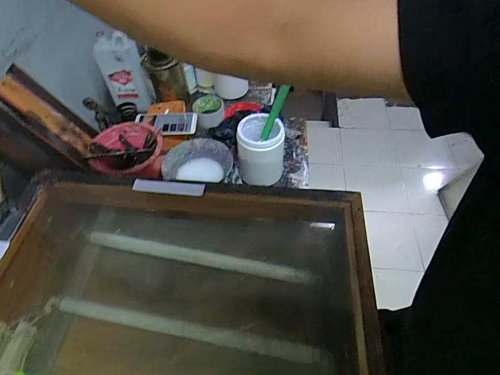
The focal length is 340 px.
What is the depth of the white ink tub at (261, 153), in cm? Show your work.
Opposite edges: (260, 113), (260, 186)
True size ≈ 16.2 cm
Size in the image = 186 - 113 = 73 px
Distance from the camera = focal length * true size / size in the image = 340 * 16.2 / 73 = 75.5 cm
